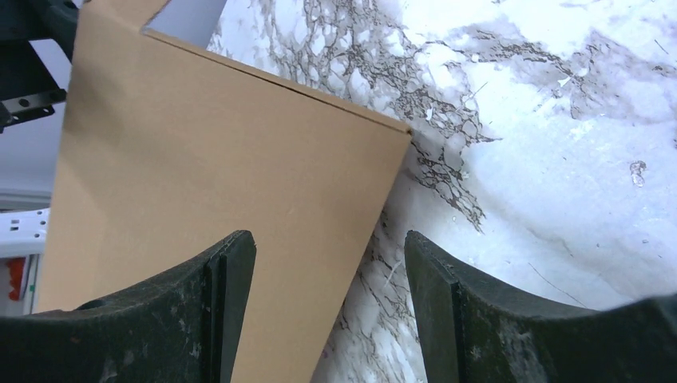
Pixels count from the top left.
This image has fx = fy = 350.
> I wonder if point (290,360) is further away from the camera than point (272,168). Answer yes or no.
yes
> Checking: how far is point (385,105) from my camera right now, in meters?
It's 0.286m away.
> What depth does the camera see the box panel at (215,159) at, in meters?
0.230m from the camera.
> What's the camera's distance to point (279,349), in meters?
Somewhere near 0.259m.
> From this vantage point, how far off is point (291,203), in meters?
0.230m, roughly.
